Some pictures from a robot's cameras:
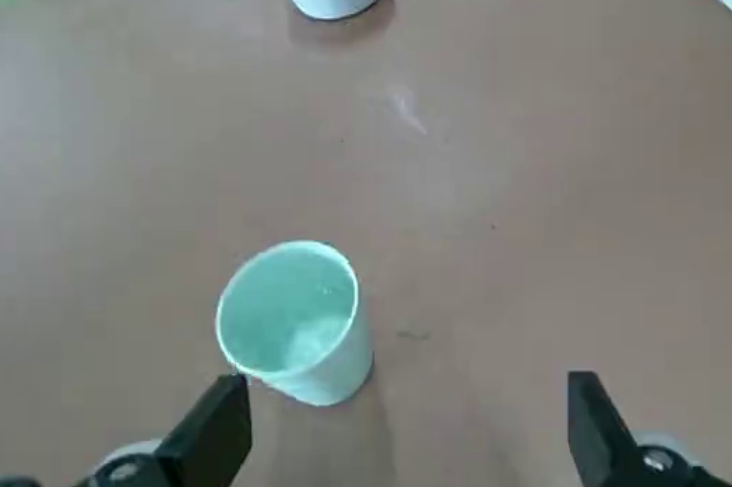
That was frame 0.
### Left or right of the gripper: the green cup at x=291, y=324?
left

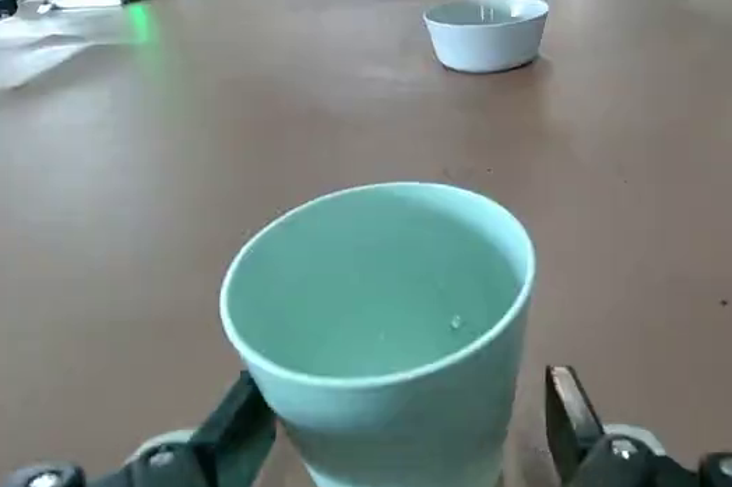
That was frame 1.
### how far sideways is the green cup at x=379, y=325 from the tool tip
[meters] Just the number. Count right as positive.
-0.011

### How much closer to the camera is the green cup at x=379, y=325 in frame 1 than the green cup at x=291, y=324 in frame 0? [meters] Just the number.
0.178

